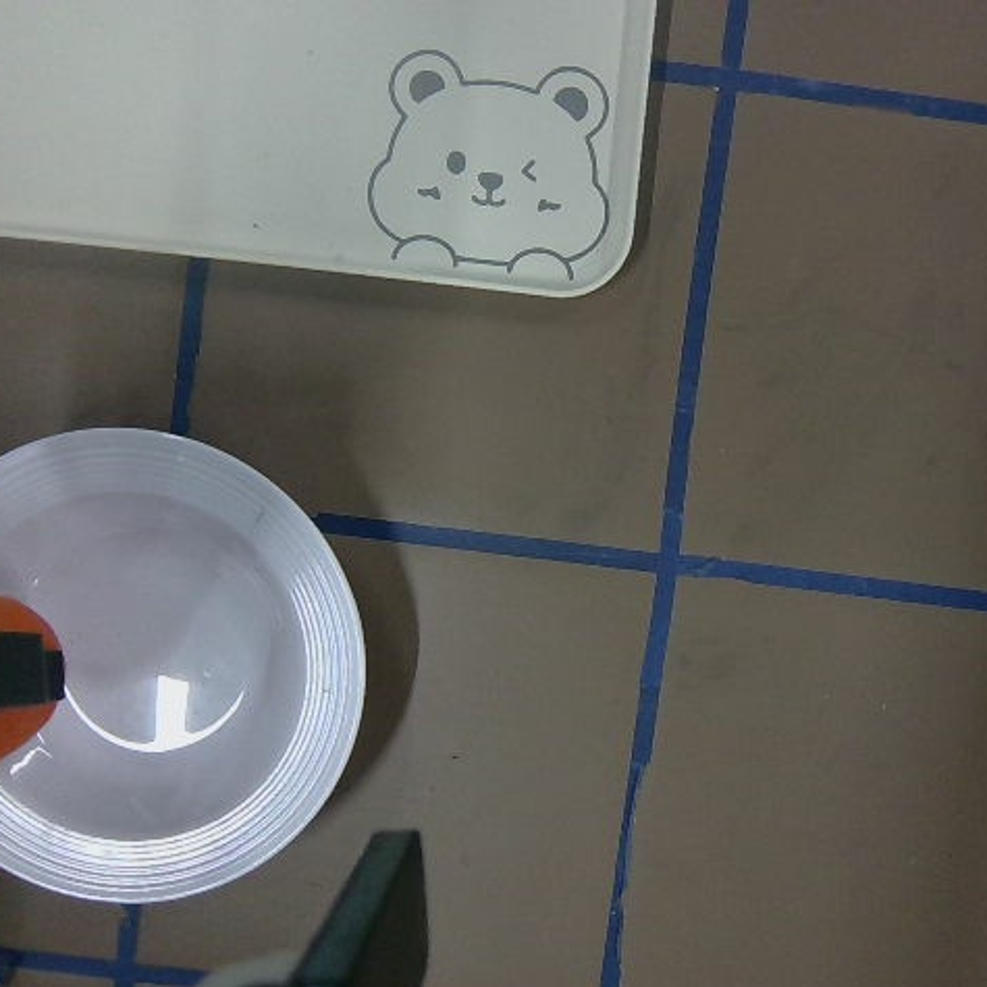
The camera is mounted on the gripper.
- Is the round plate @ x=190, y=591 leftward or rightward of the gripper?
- left
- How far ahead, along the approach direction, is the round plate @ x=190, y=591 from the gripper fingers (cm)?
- 31.2 centimeters
